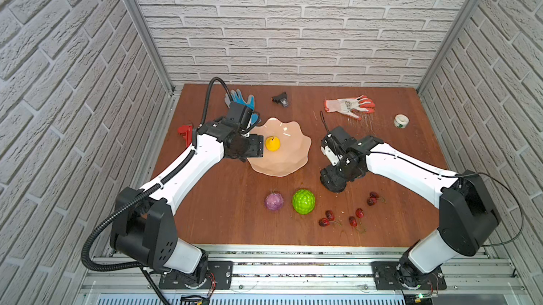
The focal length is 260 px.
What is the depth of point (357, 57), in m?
1.16
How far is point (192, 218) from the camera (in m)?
0.86
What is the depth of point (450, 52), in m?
1.08
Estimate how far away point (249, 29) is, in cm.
105.1
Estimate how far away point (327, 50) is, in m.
1.14
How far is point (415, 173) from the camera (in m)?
0.52
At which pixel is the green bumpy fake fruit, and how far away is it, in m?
(303, 201), 0.832 m
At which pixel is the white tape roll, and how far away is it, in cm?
(400, 120), 111.0 cm
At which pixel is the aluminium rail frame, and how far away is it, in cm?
(262, 287), 74.3 cm
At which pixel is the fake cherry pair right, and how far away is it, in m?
(373, 196), 0.896 m
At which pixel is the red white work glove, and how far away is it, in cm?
(347, 106), 117.9 cm
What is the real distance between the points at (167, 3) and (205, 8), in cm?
13.6
